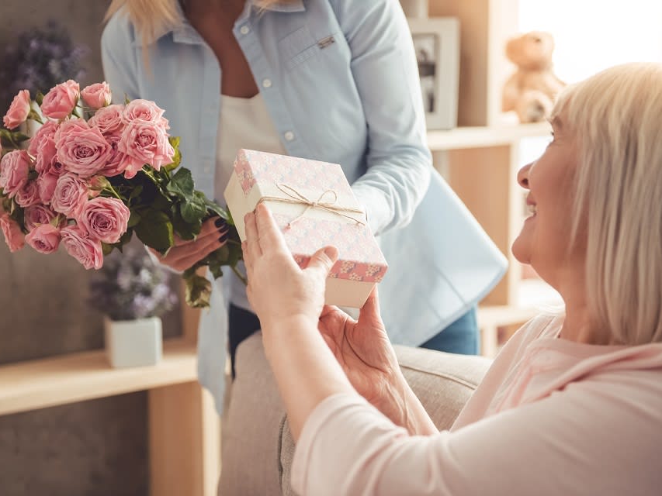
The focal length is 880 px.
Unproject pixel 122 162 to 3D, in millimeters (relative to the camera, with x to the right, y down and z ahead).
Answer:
(-303, -124, 1275)

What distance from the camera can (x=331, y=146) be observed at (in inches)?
67.1

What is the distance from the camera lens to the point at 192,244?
4.92 feet

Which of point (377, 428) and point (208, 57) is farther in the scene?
point (208, 57)

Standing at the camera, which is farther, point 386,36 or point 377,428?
point 386,36

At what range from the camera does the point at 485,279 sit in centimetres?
187

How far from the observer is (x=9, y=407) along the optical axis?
2.06 m

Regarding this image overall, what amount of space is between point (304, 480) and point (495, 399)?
14.1 inches

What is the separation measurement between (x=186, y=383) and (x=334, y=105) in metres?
1.04

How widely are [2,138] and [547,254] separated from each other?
33.7 inches

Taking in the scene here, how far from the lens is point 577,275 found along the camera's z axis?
1041mm

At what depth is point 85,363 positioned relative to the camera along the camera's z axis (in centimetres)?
235

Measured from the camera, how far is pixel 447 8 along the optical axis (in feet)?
8.54

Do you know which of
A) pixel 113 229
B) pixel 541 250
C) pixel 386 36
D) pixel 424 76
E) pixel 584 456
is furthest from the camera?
pixel 424 76

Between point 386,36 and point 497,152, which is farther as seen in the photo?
point 497,152

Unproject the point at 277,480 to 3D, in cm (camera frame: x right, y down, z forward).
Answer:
(-10, 41, 156)

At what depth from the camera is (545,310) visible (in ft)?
4.12

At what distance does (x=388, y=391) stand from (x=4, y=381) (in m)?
1.29

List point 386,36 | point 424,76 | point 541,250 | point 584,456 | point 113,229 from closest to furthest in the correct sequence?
point 584,456
point 541,250
point 113,229
point 386,36
point 424,76

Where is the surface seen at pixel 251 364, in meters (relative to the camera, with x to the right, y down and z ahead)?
(-0.15, 0.22, 1.69)

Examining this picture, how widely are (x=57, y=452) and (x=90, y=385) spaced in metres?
0.50

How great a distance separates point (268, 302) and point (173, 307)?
1.61m

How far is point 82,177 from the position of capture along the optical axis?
1253mm
